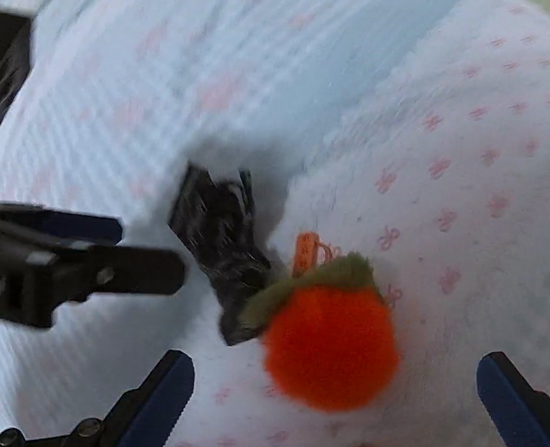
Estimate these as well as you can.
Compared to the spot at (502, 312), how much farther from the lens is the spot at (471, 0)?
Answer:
Around 7.1 cm.
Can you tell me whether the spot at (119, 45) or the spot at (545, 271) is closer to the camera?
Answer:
The spot at (545, 271).
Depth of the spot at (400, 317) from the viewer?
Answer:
Around 19.5 cm.
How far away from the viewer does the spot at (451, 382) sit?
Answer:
Around 17.2 cm.
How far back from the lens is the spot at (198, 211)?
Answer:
Around 21.7 cm.
